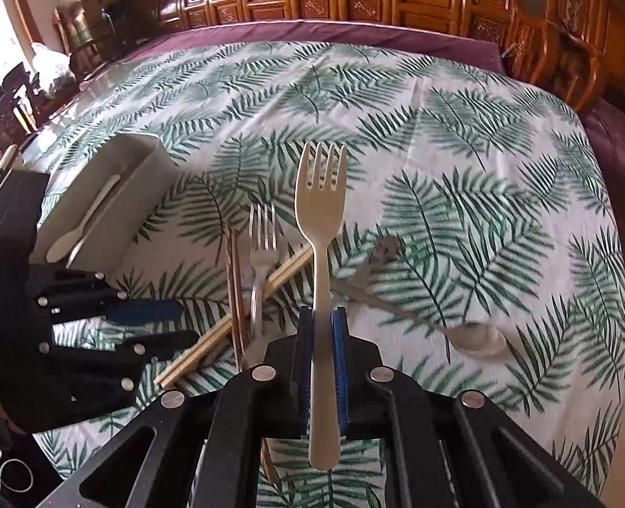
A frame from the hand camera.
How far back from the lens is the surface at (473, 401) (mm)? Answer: Approximately 63 mm
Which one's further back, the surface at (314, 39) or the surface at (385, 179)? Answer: The surface at (314, 39)
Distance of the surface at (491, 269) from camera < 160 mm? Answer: Nope
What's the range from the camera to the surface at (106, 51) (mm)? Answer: Approximately 1120 mm
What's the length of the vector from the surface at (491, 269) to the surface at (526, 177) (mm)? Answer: Approximately 146 mm
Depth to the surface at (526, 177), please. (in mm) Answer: Approximately 264 mm
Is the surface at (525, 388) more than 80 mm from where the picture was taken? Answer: Yep
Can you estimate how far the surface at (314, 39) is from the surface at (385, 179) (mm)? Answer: Approximately 800 mm
